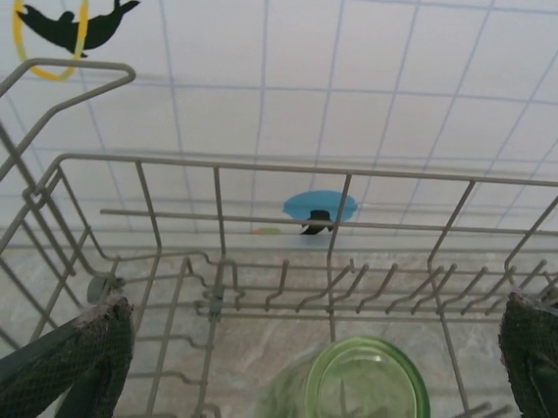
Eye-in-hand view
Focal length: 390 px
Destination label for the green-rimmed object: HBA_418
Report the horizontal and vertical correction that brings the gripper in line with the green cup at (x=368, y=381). Right 2.6 cm / down 9.9 cm.
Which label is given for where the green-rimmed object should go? HBA_418
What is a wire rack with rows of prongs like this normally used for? Holding dishes
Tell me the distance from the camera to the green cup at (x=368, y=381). ~18.7 cm.
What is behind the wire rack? A white surface with a grid of lines and animal pictures is behind the wire rack.
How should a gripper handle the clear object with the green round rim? Grip it gently but securely, and lift it slowly so that it doesn't knock against anything.
